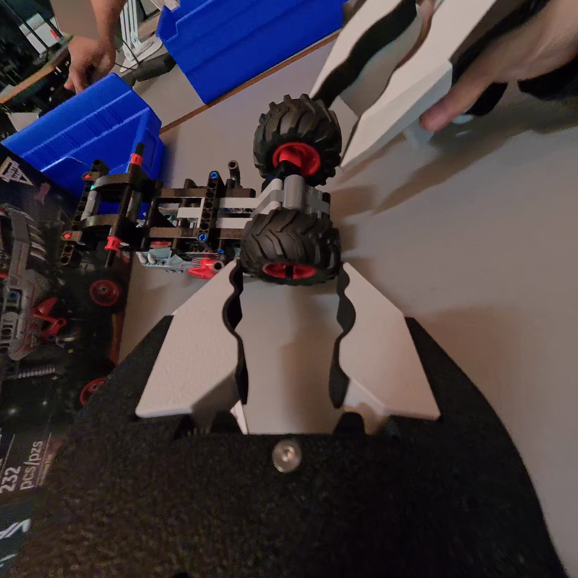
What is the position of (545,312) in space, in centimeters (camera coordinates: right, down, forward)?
(14.9, 1.4, 14.0)

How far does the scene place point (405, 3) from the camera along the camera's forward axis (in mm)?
137

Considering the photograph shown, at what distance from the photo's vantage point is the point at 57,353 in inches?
7.48

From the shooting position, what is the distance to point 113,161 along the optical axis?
17.18 inches

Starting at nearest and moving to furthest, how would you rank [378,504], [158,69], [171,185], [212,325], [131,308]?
[378,504] < [212,325] < [131,308] < [171,185] < [158,69]

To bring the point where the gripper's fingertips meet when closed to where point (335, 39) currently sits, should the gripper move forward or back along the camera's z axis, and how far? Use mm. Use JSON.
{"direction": "forward", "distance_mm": 231}

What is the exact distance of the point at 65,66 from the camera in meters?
2.236

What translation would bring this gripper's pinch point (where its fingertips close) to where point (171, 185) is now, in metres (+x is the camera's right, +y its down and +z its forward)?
(-0.172, -0.137, 0.202)

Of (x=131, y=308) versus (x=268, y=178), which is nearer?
(x=268, y=178)

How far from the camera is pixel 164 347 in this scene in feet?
0.261

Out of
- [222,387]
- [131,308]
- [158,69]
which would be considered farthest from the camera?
[158,69]

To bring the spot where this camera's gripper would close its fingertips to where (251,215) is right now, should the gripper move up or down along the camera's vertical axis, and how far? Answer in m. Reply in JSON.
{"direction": "up", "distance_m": 0.035}

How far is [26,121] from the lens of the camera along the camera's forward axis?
2180mm

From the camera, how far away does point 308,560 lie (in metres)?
0.038

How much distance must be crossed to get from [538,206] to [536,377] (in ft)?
0.390

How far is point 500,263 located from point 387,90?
0.128 meters

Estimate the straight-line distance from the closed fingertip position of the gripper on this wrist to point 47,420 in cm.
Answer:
20.1

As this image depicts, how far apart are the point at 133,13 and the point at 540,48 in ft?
4.037

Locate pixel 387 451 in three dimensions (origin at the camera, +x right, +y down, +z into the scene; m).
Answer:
(0.021, 0.034, 0.051)

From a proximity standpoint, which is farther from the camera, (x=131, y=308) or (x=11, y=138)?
(x=11, y=138)

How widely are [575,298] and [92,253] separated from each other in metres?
0.387

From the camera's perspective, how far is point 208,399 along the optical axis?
65mm

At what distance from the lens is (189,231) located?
0.537 ft

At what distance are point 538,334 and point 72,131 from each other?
0.620 m

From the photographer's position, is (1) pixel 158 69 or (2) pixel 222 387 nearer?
(2) pixel 222 387

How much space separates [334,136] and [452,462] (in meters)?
0.155

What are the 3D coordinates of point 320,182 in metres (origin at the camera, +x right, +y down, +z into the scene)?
(0.022, -0.072, 0.164)
